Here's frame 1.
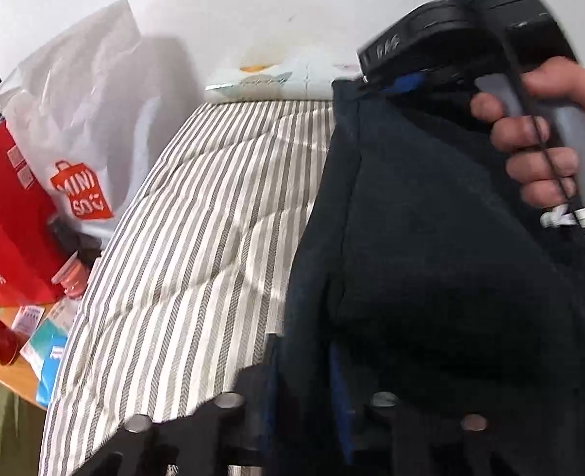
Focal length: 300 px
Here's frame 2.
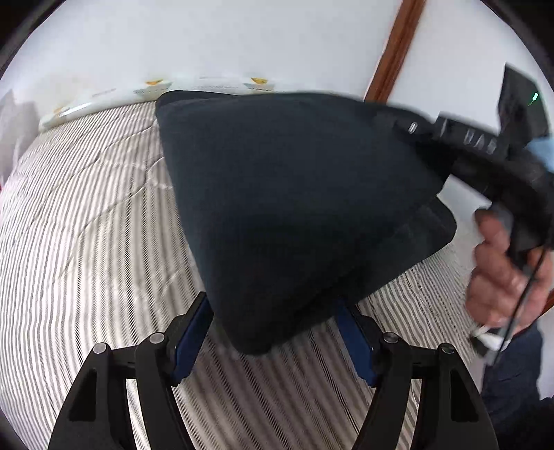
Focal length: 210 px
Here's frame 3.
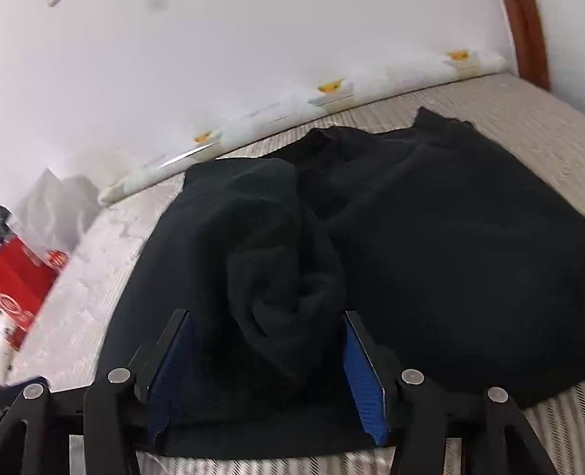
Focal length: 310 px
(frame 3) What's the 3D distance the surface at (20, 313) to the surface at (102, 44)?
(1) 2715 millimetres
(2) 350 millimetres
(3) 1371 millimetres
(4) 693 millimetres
4
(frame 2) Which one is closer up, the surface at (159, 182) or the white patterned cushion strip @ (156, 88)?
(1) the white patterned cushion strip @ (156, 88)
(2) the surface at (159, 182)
2
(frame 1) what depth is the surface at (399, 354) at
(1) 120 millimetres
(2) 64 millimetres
1
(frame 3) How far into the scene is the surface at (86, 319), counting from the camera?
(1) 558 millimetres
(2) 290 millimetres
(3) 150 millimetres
2
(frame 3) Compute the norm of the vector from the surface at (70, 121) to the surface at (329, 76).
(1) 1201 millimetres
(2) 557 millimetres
2
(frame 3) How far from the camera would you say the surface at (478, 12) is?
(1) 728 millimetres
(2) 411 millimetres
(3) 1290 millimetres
2
